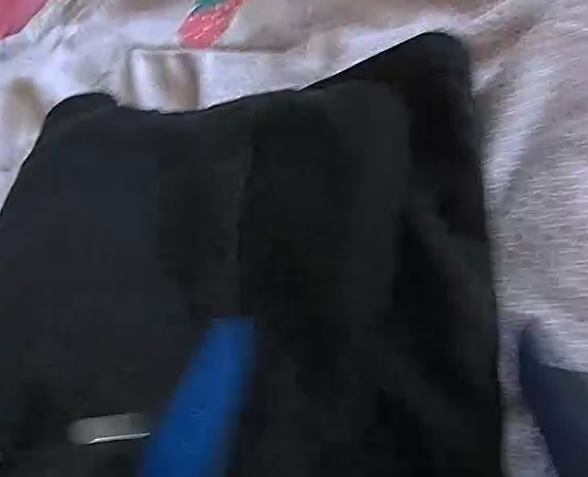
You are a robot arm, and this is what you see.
Depth of point (512, 328) from the viewer? I need it in mm. No need to be exact.
Approximately 135 mm.
Assess if point (175, 241) is at a larger distance from the camera than point (117, 155). Reply YES or NO.
NO.
How much farther than point (551, 261) is point (16, 263) from the camera? I need it in mm. No need to be exact.
Approximately 43 mm.
Depth of point (344, 126) from the viewer? I need it in mm. No need to be exact.
Approximately 140 mm.
Find the depth of point (222, 259). I need it in mm. No need to be exact.
Approximately 147 mm.
Give the 3D distance separating point (16, 263) and point (117, 155). I need it in mm. No need to be exact.
Approximately 58 mm.
